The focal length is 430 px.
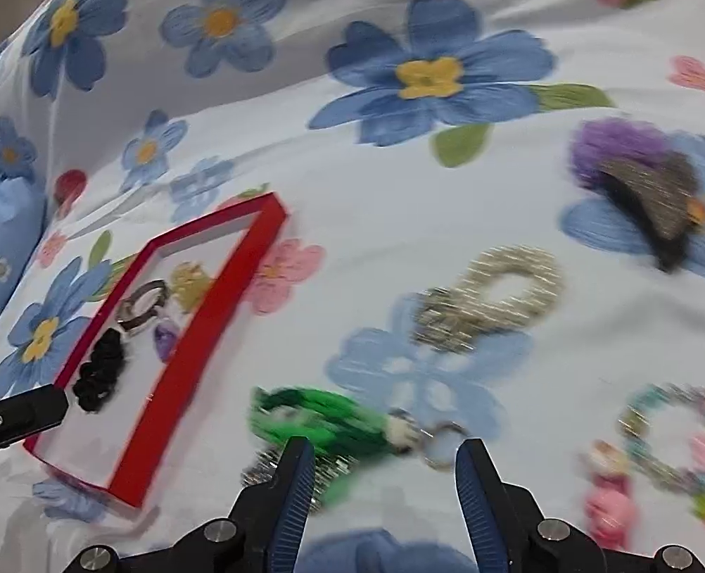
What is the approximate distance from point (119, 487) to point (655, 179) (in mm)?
376

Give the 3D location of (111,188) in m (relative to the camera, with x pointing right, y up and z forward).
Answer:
(-0.399, 0.172, 0.628)

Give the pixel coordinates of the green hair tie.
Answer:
(323, 417)

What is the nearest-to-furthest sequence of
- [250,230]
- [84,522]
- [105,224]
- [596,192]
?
[84,522] < [596,192] < [250,230] < [105,224]

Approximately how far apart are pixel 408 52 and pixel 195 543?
0.546m

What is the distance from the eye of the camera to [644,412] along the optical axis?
0.504 feet

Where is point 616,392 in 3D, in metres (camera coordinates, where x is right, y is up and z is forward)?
(0.120, -0.046, 0.166)

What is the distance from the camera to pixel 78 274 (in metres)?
0.550

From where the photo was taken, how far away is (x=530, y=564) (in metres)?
0.063

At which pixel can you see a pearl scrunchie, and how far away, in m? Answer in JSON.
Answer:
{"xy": [492, 298], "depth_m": 0.234}

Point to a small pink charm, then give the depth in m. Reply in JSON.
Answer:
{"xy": [611, 502], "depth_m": 0.127}

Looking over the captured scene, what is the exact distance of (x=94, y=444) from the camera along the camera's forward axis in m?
0.300

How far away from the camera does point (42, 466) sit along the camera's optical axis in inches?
12.39

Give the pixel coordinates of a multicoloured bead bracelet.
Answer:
(703, 445)

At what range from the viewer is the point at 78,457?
299mm

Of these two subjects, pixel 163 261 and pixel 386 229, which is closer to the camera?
pixel 386 229

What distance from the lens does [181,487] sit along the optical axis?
0.739ft

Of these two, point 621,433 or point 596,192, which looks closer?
point 621,433

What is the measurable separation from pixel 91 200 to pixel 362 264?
595 millimetres

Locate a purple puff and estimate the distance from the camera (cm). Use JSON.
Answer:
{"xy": [615, 149], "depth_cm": 25.0}

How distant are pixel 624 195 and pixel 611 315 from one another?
0.093 metres

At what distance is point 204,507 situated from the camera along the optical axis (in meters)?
0.209
